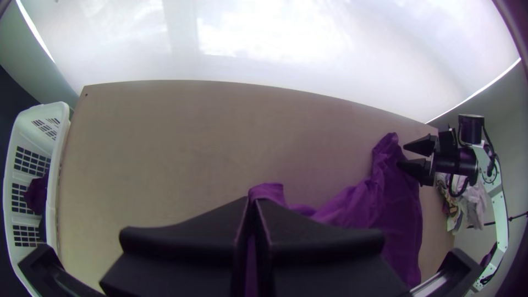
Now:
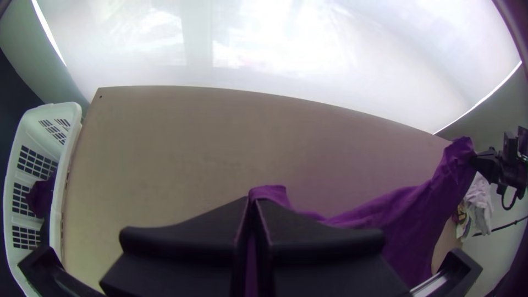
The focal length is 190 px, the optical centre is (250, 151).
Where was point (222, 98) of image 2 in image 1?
[205, 91]
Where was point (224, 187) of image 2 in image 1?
[207, 181]
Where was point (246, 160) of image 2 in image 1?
[228, 154]
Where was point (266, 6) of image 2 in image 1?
out of view
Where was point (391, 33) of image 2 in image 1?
[384, 20]
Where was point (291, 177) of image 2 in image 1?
[274, 169]
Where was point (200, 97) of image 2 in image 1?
[183, 91]
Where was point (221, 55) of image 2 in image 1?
[208, 45]
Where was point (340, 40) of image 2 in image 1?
[330, 27]
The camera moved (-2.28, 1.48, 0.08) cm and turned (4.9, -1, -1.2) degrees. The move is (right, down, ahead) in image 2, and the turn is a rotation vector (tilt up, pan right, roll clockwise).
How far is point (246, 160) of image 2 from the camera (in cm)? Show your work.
Same point in image 1: (228, 154)
Lens distortion: small
Without the rotation = (228, 154) rotated by (-4.9, 1, 1.2) degrees = (231, 170)
Parallax in x = 231 − 246 = -15 px
Pixels from centre = 231 − 250 = -19 px
Depth = (focal length × move right − pixels from centre × move ahead) / parallax = (190 × (-2.28) − (-19) × 0.08) / (-15) = (-433.2 − (-1.52)) / (-15) = -431.68 / (-15) = 28.8 cm
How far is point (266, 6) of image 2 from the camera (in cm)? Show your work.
Same point in image 1: out of view, so can't triangulate
Depth ≈ 36.5 cm
